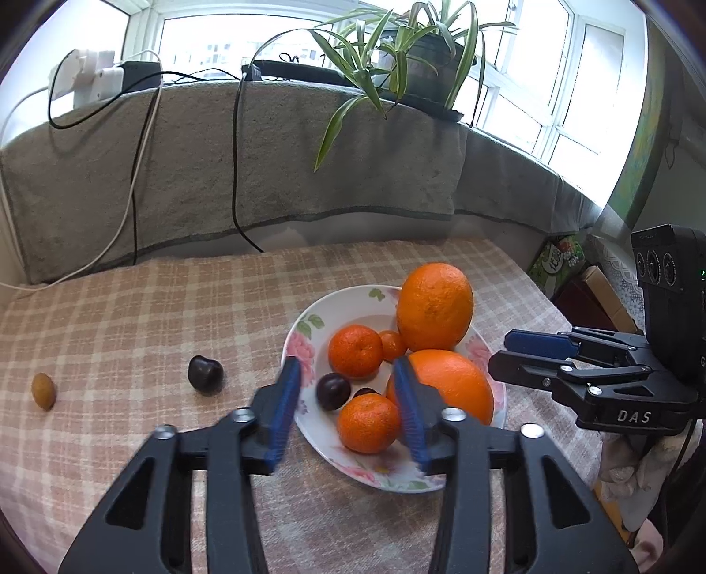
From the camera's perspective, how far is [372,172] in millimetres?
325

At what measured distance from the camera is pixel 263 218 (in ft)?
1.013

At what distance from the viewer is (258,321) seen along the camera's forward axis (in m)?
0.237

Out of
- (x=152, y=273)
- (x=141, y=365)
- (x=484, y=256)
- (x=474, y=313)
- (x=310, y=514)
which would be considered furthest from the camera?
(x=484, y=256)

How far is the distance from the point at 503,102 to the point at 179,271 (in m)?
1.714

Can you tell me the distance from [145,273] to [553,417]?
46.4 centimetres

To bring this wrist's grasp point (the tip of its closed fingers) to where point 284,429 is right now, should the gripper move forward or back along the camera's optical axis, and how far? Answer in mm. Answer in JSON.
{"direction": "back", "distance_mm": 53}

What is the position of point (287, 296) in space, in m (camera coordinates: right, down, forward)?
(-0.061, 0.003, 0.267)

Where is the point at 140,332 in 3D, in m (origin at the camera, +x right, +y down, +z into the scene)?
(-0.188, 0.035, 0.192)

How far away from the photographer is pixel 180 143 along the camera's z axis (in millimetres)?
206

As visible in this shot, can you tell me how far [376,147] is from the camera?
0.983 feet

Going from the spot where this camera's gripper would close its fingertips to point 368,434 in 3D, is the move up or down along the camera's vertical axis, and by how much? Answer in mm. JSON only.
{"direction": "down", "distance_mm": 42}

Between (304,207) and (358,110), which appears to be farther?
(304,207)

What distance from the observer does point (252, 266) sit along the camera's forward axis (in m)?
0.291

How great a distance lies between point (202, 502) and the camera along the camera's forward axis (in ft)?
0.373

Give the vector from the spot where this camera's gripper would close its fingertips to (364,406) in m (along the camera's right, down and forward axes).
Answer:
(0.009, 0.029, 0.014)

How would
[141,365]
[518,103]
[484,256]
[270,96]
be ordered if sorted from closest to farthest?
[141,365] < [270,96] < [484,256] < [518,103]

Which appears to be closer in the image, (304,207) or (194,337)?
(194,337)

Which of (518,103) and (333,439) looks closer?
(333,439)

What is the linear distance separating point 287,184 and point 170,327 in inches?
7.91

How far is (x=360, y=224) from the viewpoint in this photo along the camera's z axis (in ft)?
1.233

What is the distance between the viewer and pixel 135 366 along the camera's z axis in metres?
0.168

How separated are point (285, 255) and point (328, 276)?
6.0 cm

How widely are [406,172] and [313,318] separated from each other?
0.238 m

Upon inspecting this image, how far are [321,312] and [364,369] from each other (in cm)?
6.0

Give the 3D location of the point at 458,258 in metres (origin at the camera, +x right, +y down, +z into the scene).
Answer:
(0.174, -0.056, 0.400)

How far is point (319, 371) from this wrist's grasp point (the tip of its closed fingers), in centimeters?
6.9
